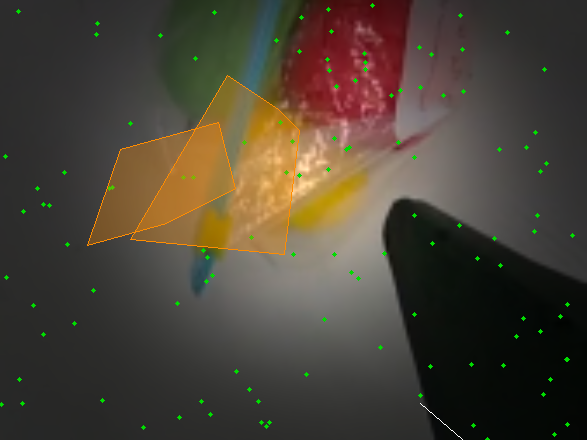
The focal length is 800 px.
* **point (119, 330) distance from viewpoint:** 38 cm
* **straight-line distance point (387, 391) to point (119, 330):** 12 cm
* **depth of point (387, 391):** 36 cm
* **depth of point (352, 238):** 37 cm
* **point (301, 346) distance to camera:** 37 cm
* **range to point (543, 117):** 37 cm
